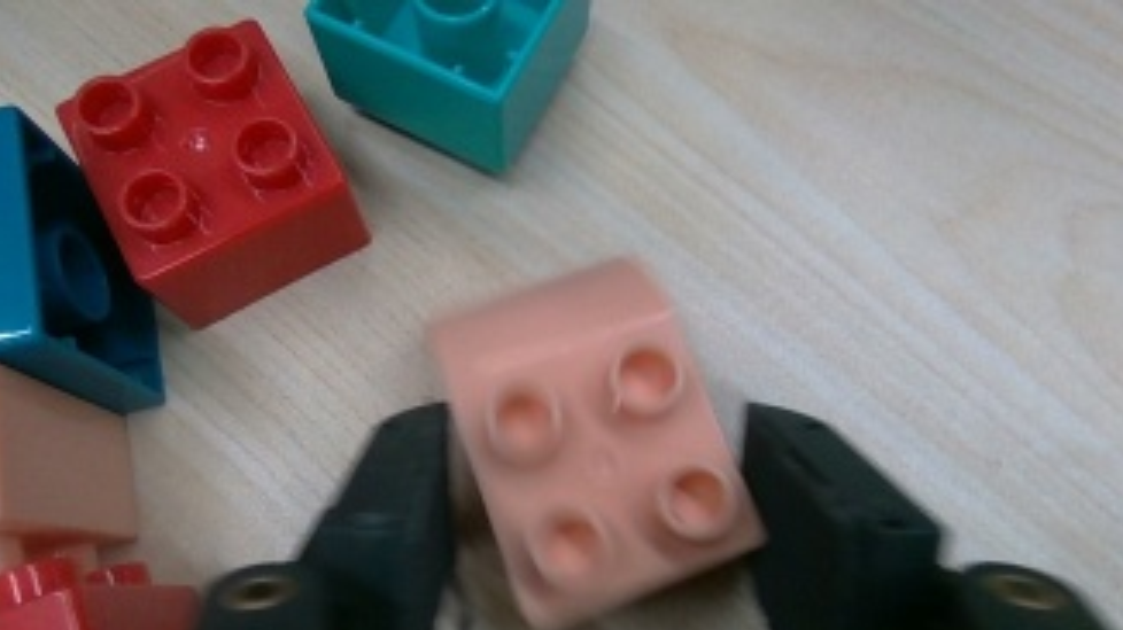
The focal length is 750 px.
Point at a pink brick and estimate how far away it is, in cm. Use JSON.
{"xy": [618, 500], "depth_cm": 9.8}
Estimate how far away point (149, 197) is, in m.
0.10
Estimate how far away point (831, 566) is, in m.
0.07
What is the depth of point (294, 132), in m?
0.10
